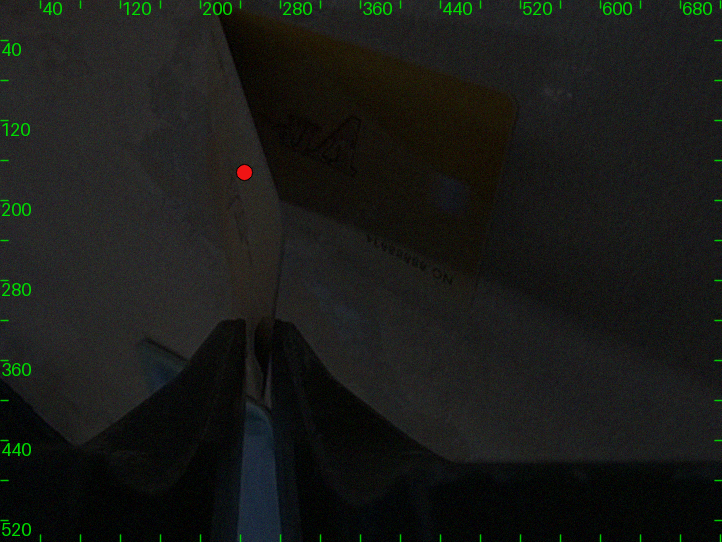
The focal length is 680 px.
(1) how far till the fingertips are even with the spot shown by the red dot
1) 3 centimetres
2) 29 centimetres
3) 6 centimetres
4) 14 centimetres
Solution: 1
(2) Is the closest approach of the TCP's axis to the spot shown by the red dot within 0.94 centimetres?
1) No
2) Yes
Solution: 1
